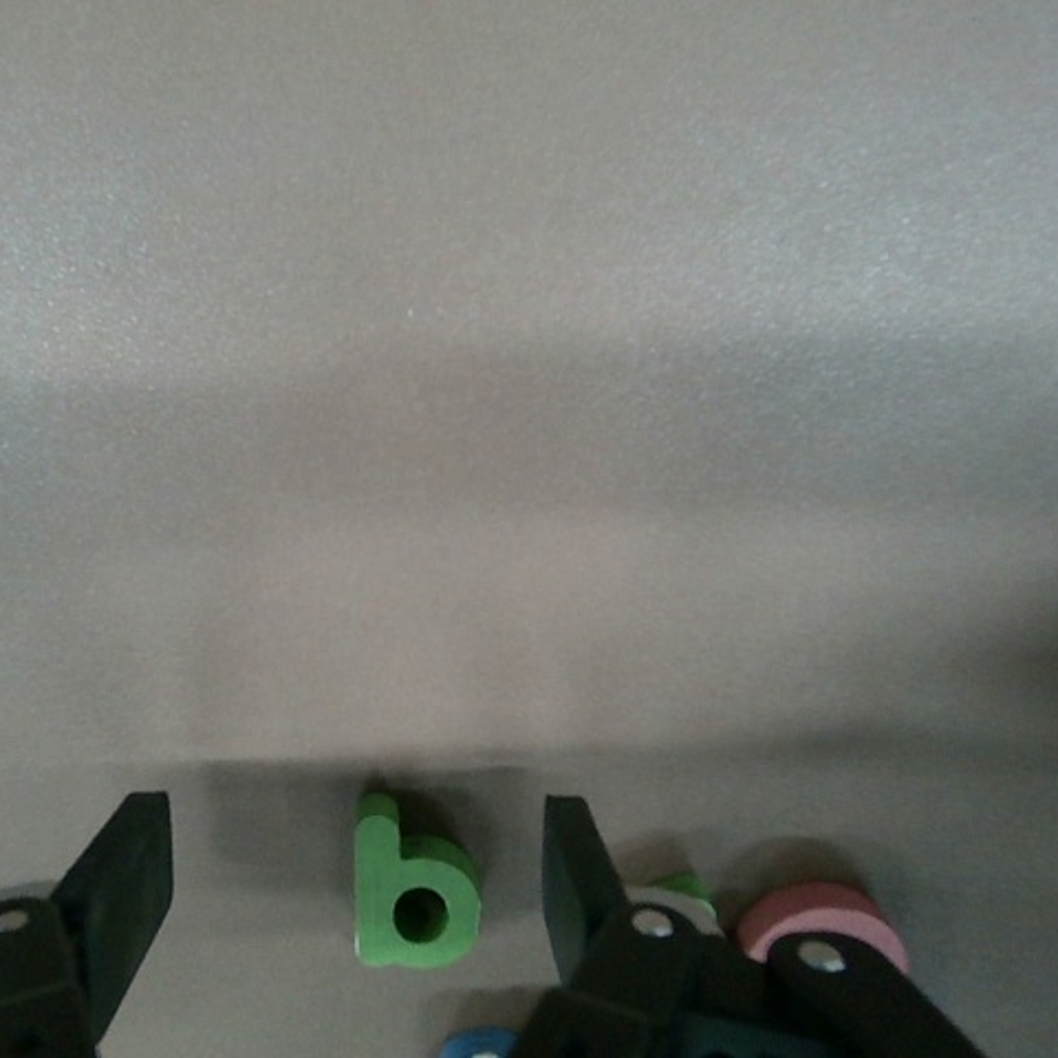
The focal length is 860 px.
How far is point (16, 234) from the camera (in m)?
0.146
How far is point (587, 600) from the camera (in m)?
0.157
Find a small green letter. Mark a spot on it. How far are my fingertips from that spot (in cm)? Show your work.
Where the fingertips would meet: pixel (354, 861), depth: about 16.4 cm
Small green letter: pixel (417, 882), depth: about 15.9 cm
Forward = object depth - fingertip depth = 15.9 - 16.4 = -0.5 cm
Right of the fingertips: about 1.2 cm
Down from the fingertips: about 0.2 cm
Distance = sqrt(forward^2 + right^2 + down^2) = sqrt((-0.5)^2 + 1.2^2 + 0.2^2) = 1.3 cm
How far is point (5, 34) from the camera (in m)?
0.140
